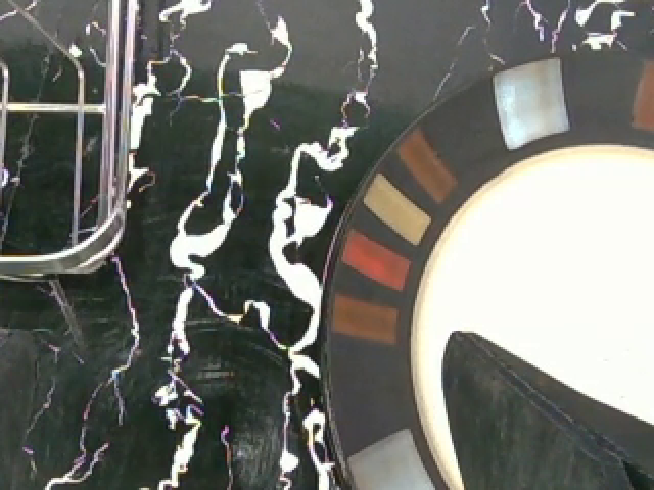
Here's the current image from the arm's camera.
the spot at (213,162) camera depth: 33.3 centimetres.
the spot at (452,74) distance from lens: 36.1 centimetres.
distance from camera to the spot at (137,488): 29.5 centimetres.
